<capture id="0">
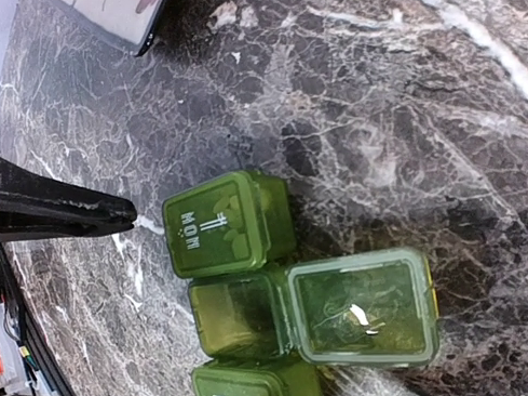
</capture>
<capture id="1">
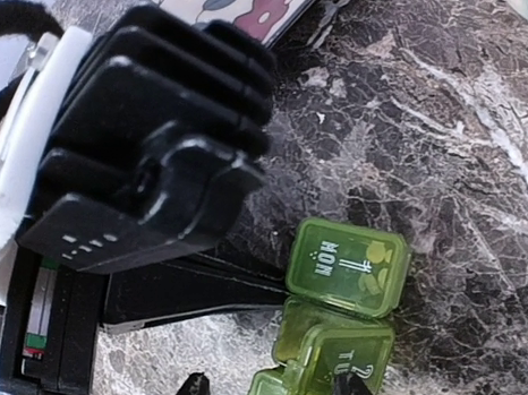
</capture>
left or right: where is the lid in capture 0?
right

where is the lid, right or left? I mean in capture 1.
right

